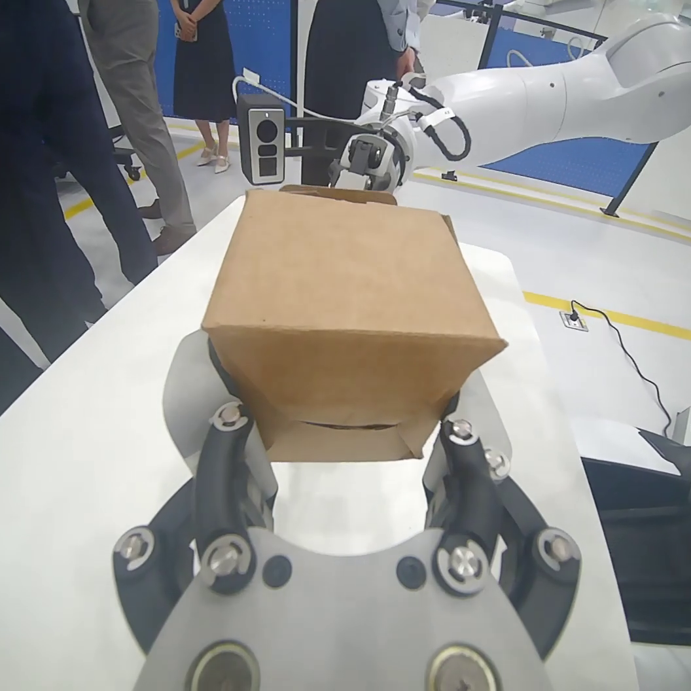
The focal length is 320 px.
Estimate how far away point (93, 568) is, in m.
0.213
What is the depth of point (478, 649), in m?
0.046
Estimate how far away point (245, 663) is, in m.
0.045
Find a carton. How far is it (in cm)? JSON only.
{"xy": [348, 294], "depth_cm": 8.5}
